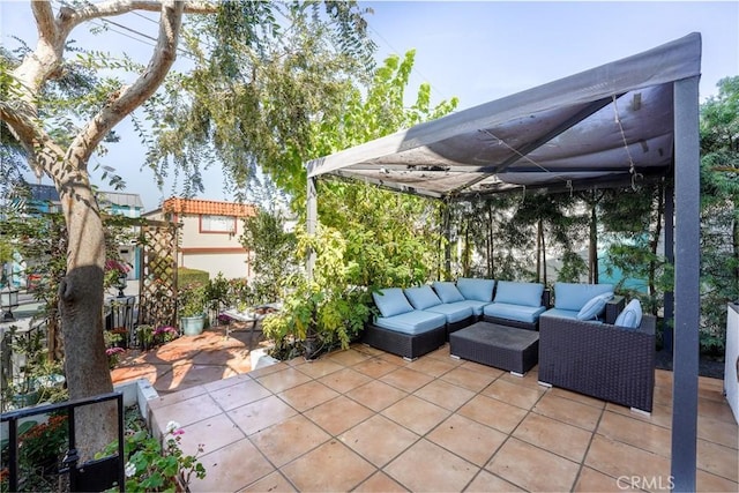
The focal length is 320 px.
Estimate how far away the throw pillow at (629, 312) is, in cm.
311.7
